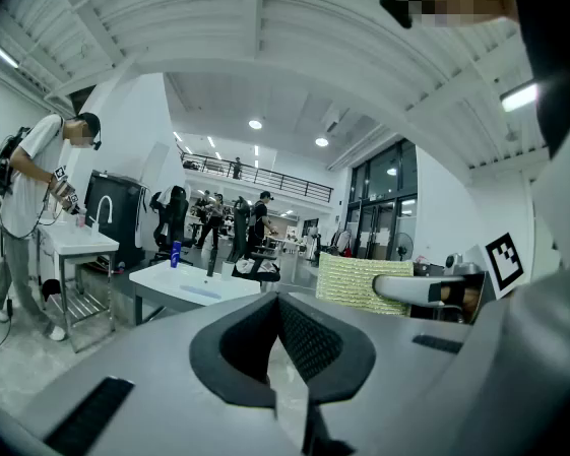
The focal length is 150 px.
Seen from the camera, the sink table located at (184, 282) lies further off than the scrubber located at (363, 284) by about 0.6m.
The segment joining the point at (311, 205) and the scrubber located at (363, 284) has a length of 6.9m.
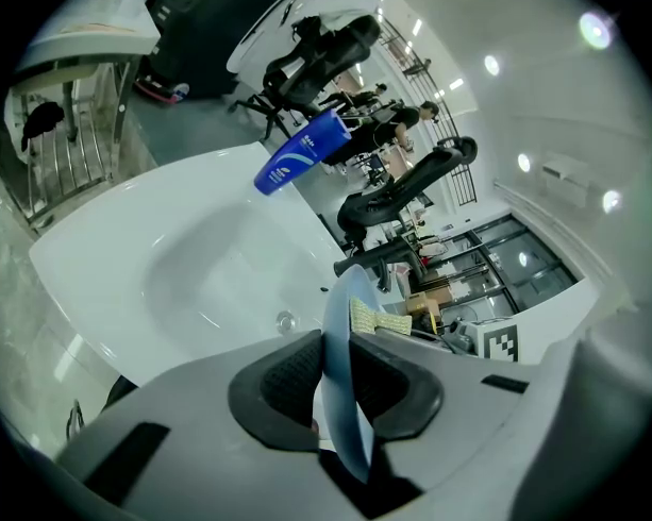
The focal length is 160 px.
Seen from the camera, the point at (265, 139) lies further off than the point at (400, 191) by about 0.3m.
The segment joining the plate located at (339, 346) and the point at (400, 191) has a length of 0.8m.
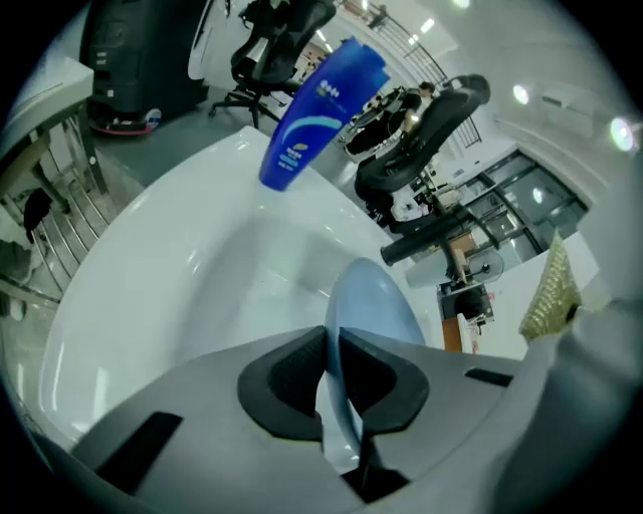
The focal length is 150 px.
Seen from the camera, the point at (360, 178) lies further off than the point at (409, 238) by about 0.5m.
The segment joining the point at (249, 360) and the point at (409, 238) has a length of 0.3m.
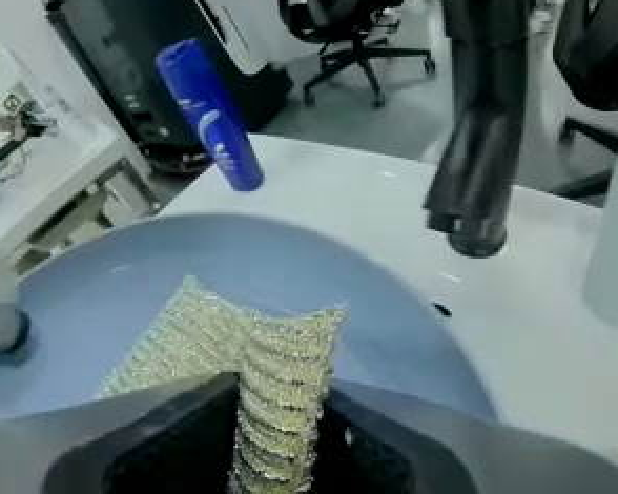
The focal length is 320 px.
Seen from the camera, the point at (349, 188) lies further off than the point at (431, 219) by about 0.2m.
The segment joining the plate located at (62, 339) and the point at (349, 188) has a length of 0.3m.
